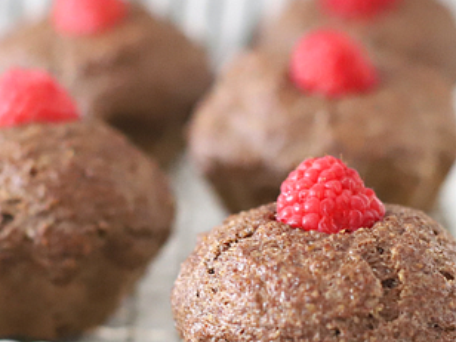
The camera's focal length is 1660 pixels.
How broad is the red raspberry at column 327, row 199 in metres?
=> roughly 0.023 m
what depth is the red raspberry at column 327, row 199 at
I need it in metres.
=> roughly 0.365 m
